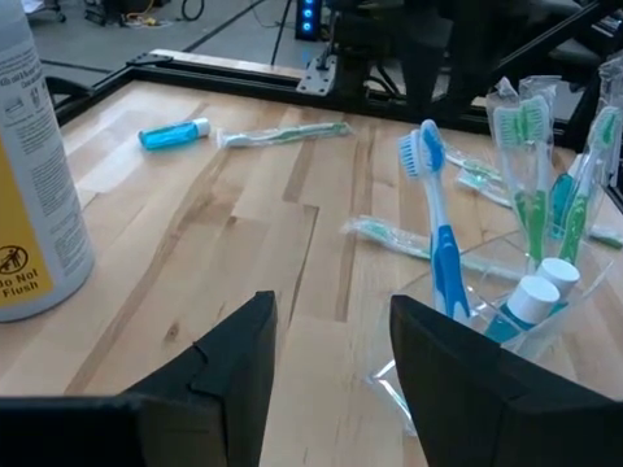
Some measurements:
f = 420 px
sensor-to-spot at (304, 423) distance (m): 0.27
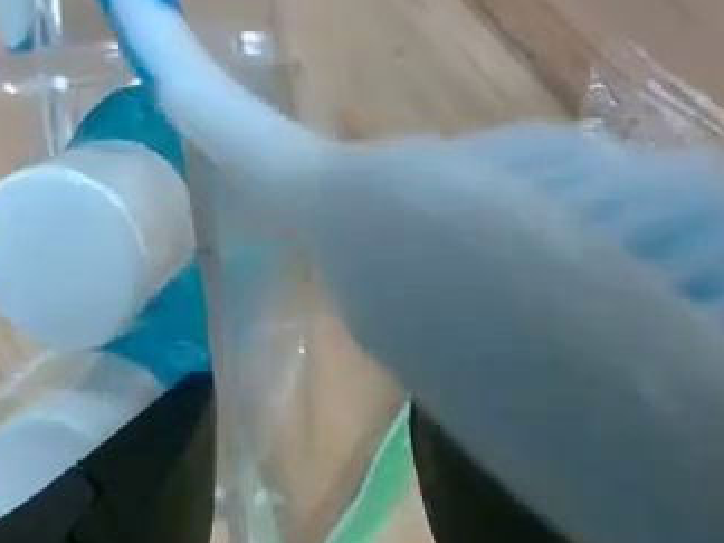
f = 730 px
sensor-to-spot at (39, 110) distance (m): 0.19
